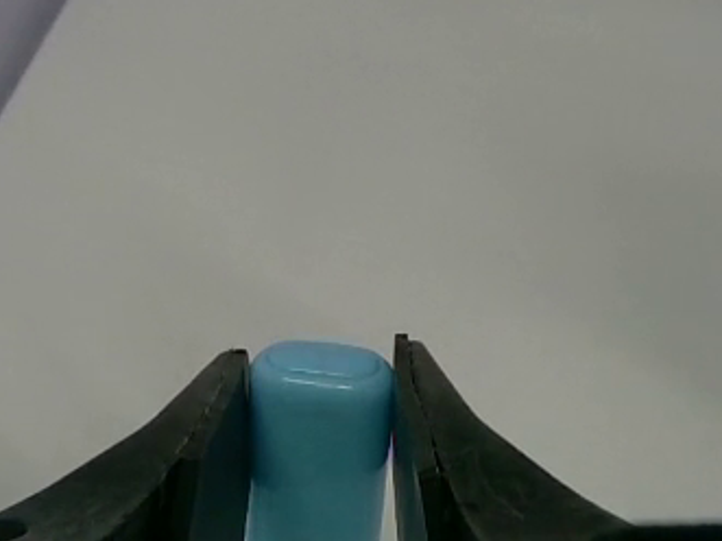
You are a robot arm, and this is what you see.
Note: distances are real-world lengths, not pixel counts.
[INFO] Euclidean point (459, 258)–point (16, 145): 37 centimeters.
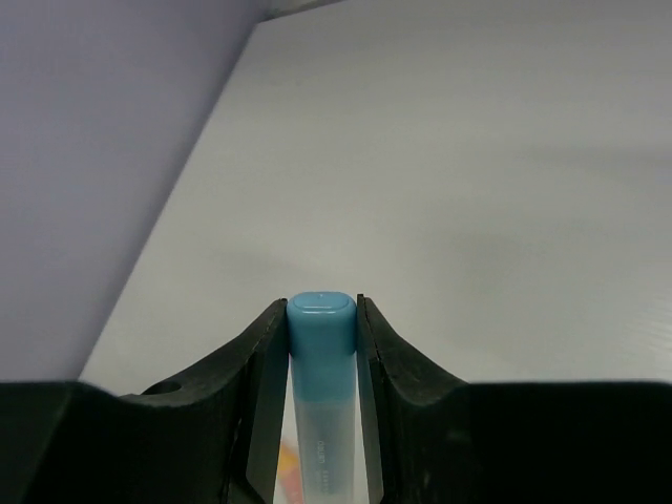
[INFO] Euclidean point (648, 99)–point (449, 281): 19 centimeters.
